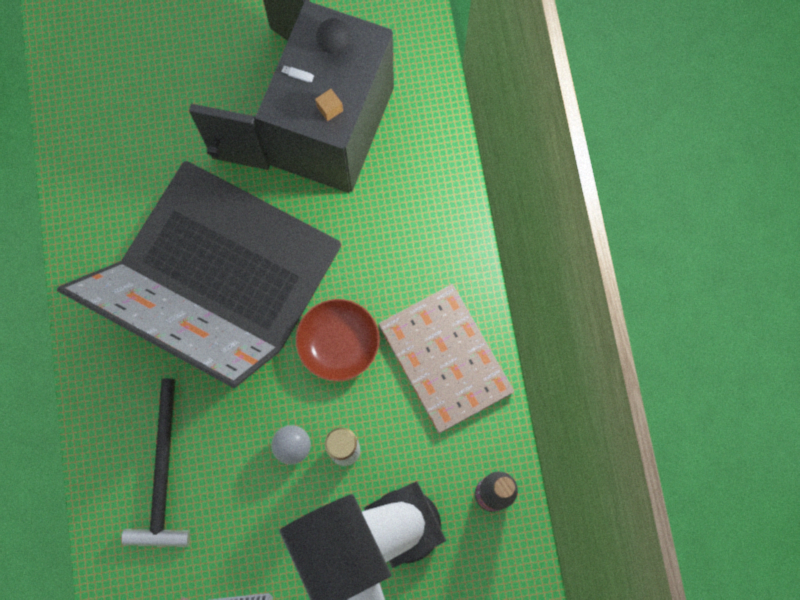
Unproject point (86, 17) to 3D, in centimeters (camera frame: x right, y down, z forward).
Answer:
(-60.3, -54.4, 200.6)

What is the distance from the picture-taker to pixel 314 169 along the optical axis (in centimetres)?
186.4

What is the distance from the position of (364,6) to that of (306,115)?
0.401m

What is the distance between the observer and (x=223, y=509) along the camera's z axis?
1.794 metres

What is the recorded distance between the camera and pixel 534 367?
2.461 meters

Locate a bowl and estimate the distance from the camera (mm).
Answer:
(337,339), 1858 mm

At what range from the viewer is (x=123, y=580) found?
1.767 meters

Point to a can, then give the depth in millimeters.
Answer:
(342, 446), 1685 millimeters

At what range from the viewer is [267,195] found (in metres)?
1.924

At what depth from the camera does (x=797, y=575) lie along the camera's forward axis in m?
2.546

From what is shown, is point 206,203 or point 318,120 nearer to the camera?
point 318,120

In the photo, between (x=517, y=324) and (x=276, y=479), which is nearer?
(x=276, y=479)

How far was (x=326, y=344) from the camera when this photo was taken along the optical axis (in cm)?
185.6

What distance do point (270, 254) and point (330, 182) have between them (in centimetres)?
17.1

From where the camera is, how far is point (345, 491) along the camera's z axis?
1801 mm

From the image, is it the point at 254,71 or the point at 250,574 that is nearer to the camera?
the point at 250,574

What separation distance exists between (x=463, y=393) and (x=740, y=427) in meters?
1.112

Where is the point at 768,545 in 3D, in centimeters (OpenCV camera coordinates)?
(90.5, 60.3, 256.2)

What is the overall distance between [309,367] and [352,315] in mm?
123
